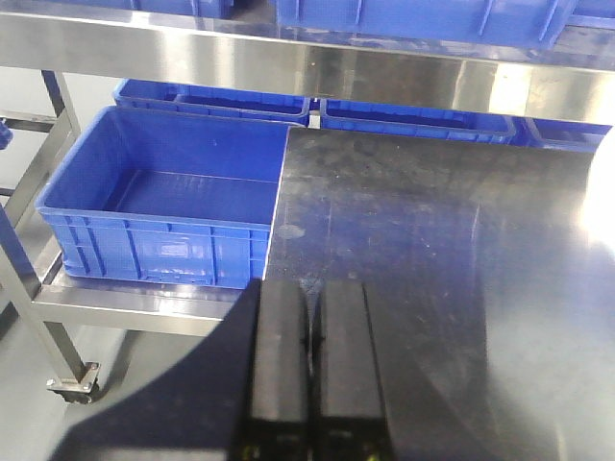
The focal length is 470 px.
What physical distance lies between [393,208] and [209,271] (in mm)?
486

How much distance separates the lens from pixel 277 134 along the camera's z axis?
1.011 metres

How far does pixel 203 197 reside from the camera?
104.9 centimetres

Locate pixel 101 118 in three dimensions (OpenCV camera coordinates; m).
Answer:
(-0.395, -0.186, 0.968)

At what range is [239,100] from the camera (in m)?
1.132

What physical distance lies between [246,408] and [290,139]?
1.524 feet

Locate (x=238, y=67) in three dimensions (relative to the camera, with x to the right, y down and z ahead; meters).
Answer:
(-0.059, -0.146, 0.486)

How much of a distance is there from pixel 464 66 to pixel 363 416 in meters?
0.456

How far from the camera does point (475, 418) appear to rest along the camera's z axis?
30.3 cm

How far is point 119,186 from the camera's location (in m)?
1.044

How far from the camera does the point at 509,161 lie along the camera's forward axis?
20.27 inches

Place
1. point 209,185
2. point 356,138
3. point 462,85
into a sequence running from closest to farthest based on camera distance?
point 462,85 → point 356,138 → point 209,185

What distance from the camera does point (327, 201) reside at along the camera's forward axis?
45.4 centimetres

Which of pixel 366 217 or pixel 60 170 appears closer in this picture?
pixel 366 217

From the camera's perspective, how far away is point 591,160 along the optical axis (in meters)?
0.516

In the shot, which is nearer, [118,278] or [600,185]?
[600,185]

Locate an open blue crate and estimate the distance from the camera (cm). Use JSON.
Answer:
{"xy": [162, 198], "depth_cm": 103.9}

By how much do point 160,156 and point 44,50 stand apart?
59.6 centimetres
